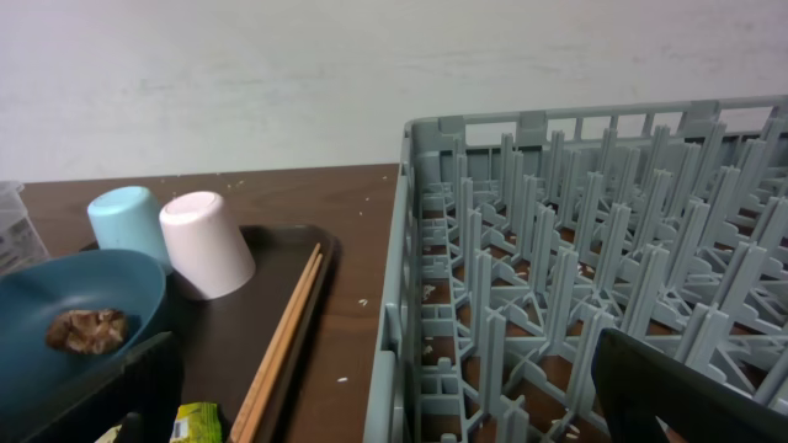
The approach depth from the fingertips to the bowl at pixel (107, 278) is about 23.8 cm.
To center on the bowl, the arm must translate left.
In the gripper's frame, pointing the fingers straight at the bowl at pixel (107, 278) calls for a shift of 26.4 cm left and 13.1 cm down.
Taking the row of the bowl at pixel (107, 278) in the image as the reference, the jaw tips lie below it.
